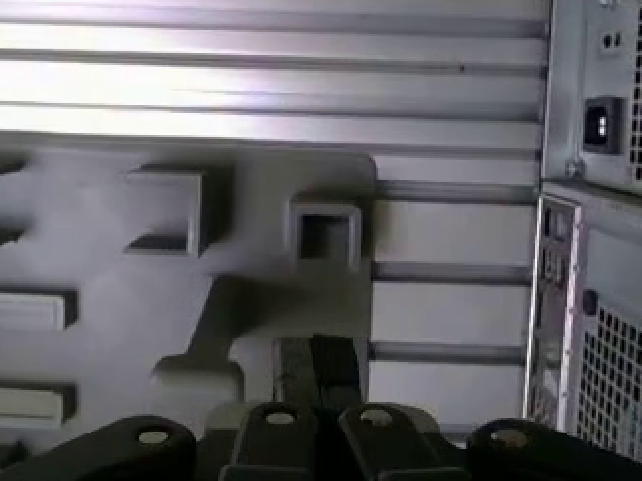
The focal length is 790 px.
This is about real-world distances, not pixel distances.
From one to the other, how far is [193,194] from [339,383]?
0.193 m

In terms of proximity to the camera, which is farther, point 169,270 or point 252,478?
point 169,270

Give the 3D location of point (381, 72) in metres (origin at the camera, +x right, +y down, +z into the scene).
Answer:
(0.028, -0.080, 0.369)

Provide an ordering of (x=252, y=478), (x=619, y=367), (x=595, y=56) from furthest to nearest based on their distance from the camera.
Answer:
(x=595, y=56) > (x=619, y=367) > (x=252, y=478)

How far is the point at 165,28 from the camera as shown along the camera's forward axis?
1.182 ft

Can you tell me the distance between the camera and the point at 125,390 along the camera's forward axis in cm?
38.0

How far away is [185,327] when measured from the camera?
0.378 m

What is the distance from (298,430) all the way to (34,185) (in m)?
0.284

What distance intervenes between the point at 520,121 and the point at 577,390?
0.126 metres

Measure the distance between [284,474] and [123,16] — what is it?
30.4 cm

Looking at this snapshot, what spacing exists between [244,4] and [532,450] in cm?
29.0

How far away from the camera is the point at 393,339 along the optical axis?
15.38 inches

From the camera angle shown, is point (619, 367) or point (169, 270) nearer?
point (619, 367)

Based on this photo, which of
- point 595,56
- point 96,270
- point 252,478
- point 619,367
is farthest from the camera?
point 96,270

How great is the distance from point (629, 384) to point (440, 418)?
125 mm

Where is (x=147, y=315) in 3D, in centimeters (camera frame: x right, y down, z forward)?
(-8.4, 3.6, 37.5)

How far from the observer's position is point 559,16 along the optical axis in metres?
0.360

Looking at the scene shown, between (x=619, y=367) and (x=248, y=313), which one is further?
(x=248, y=313)

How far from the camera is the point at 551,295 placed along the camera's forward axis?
1.177 ft

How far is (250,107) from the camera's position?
1.209ft

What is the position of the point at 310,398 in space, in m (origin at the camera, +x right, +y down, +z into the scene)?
(-0.002, 0.027, 0.141)

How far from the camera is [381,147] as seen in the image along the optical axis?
375 millimetres

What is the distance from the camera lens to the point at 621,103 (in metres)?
0.322
